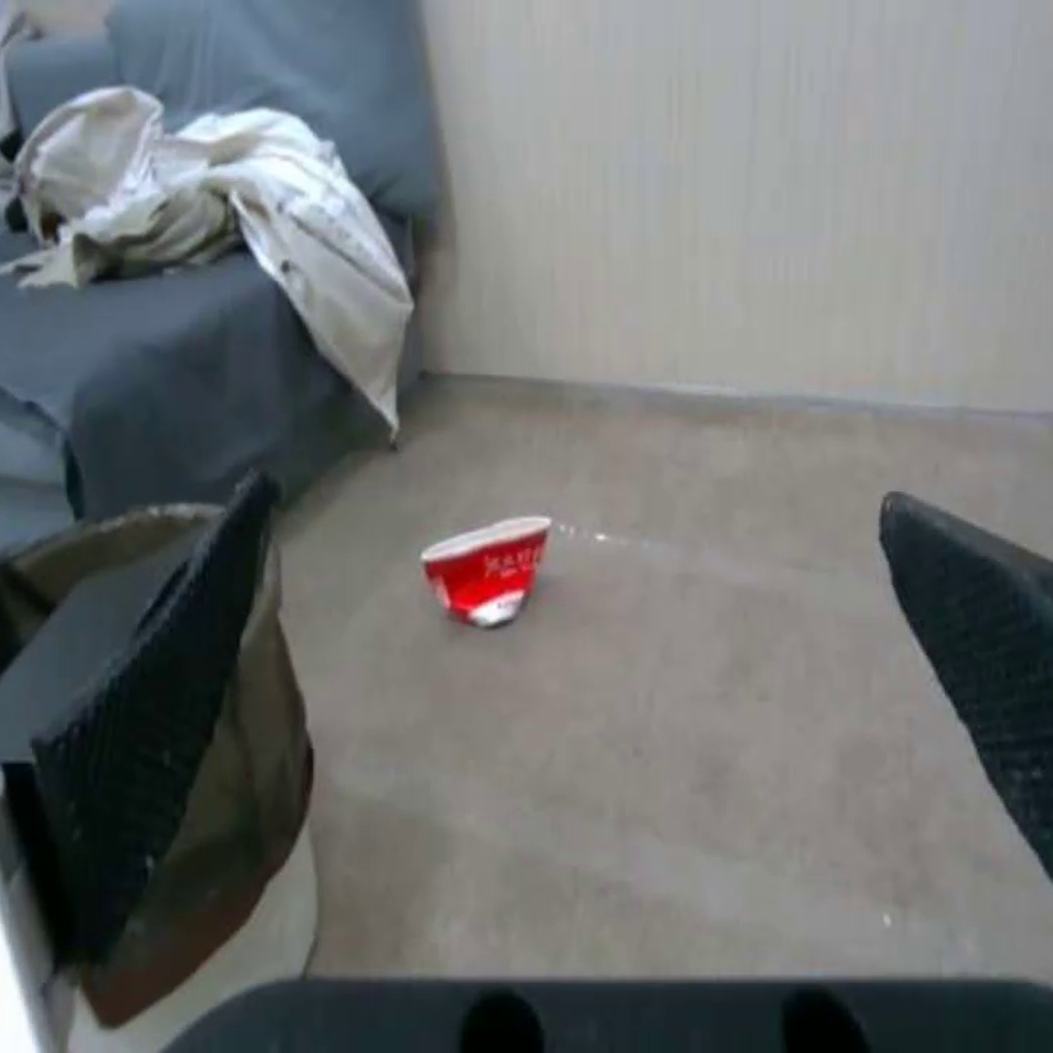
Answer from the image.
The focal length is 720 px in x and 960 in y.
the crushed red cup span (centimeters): 13.2
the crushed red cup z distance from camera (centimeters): 85.4
